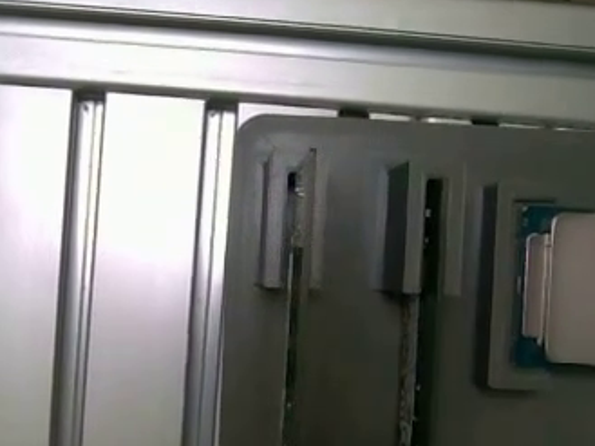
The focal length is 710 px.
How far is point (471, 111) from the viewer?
0.728 feet

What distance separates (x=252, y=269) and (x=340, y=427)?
0.053 meters

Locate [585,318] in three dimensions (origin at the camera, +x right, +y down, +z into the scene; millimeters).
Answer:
(77, 26, 198)

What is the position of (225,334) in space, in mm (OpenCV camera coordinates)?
(-21, 32, 199)

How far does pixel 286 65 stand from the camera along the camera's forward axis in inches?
8.50

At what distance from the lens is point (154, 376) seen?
8.09 inches

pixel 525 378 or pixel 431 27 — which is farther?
pixel 431 27

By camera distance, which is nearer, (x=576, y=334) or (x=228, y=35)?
(x=576, y=334)

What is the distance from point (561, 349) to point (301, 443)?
0.075 meters

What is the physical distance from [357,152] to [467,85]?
0.043 meters

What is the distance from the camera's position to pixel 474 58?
0.230 m

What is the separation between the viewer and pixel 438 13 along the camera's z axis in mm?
222

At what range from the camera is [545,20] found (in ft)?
0.742

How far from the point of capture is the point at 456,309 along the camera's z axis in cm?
20.5

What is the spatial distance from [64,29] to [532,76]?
14.1cm

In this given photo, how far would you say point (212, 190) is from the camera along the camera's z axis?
0.699 feet
